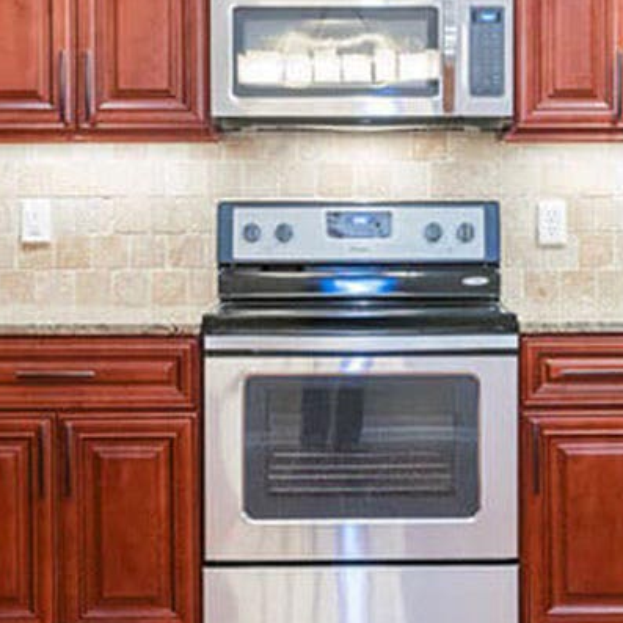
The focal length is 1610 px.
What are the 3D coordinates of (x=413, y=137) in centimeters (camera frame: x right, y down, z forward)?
(29, -49, 452)

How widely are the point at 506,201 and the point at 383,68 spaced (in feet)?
2.13

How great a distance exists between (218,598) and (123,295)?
3.20 feet

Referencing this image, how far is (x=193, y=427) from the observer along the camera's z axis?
3951 mm

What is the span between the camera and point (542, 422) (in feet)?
13.0

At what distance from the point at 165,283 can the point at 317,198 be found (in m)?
0.49

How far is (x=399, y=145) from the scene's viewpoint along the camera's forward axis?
14.8ft

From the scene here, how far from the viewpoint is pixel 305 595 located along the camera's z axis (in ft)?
13.0

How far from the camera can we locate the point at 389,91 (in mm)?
4103

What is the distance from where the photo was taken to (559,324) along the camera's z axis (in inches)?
156

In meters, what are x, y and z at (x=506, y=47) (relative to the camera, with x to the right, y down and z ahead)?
(0.50, -0.67, 4.09)

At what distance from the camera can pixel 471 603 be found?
3977mm

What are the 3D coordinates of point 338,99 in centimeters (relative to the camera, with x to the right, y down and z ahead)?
(7, -54, 411)

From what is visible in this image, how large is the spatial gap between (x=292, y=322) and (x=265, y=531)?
51cm

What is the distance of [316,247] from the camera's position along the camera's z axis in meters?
4.22

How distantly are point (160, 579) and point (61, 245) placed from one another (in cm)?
106

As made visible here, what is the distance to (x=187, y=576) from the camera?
13.0 ft

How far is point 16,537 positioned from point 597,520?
141 cm
